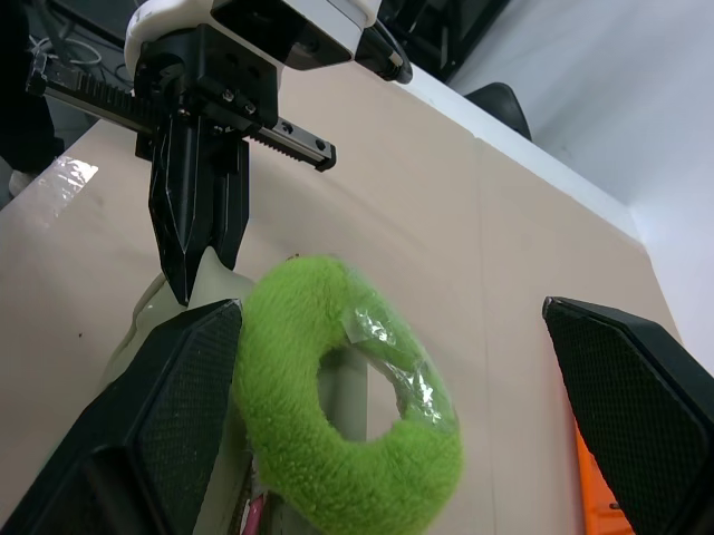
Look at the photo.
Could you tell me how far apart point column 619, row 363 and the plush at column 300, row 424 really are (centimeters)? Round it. About 6 centimeters
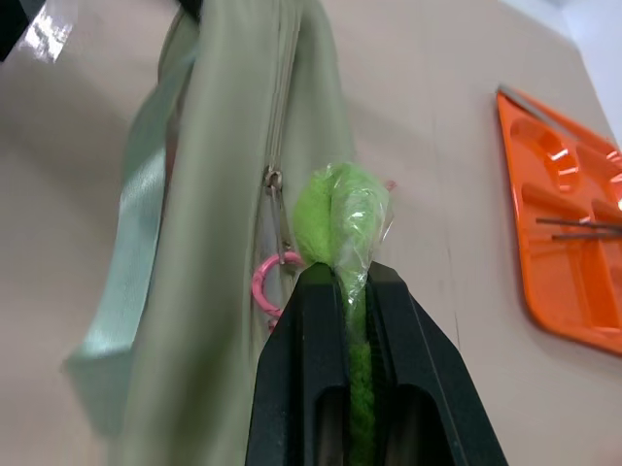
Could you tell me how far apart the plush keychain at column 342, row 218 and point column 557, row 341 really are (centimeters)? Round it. About 36 centimeters
